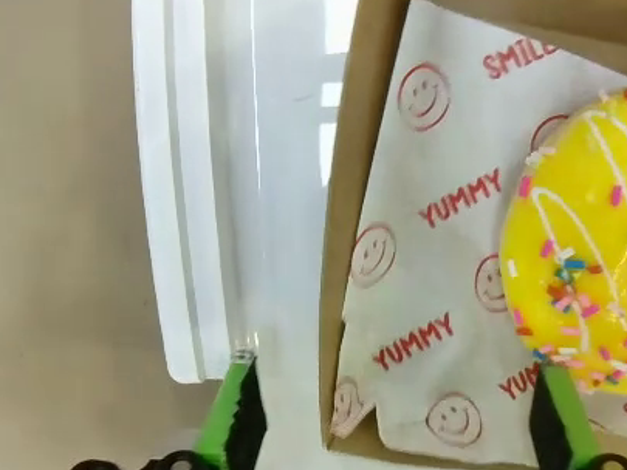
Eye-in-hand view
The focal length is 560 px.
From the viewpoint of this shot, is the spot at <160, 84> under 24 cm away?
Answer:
Yes.
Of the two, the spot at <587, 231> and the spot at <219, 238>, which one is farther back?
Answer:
The more distant is the spot at <219, 238>.
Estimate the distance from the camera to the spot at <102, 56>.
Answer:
I'd say 16.3 cm.
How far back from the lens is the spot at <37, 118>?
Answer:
I'd estimate 17.1 cm.
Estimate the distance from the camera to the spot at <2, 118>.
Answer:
About 17.2 cm.
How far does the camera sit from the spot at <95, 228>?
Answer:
Estimated at 17.8 cm.
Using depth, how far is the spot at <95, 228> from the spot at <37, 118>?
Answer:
It comes to 4.2 cm.
